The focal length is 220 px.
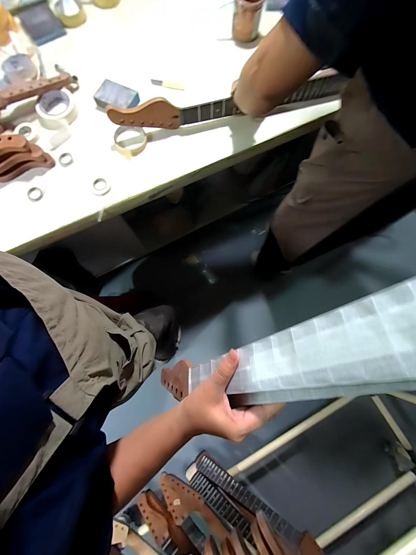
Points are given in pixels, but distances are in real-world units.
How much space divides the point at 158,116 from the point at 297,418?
1316mm

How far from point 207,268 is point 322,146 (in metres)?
0.883

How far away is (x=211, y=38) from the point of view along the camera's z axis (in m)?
0.740

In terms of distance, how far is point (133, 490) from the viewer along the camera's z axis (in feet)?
0.892

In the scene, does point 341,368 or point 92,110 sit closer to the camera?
point 341,368

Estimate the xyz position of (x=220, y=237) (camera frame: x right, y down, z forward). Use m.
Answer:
(0.079, -0.247, 1.356)

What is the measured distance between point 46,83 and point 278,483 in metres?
1.740

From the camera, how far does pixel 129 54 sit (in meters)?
0.898

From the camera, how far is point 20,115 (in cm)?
60.1

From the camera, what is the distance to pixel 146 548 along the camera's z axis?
0.798 m

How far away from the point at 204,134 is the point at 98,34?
0.610 m

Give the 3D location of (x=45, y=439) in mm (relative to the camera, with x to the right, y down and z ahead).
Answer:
(-118, 118, 158)

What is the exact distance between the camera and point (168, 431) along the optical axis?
271mm

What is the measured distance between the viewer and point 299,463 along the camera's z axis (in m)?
1.099

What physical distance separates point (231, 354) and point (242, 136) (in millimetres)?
606

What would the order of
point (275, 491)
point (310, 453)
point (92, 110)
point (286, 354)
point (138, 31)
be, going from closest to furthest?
point (286, 354) < point (92, 110) < point (138, 31) < point (275, 491) < point (310, 453)

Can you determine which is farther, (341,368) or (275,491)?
(275,491)

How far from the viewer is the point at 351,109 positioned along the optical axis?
459 millimetres

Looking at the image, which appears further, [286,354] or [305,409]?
[305,409]

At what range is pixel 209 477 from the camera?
0.834 m

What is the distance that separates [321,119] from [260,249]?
768mm

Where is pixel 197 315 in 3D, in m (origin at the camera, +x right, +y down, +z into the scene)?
(-0.063, 0.219, 1.260)

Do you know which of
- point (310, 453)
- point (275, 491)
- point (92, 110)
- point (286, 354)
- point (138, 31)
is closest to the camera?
point (286, 354)
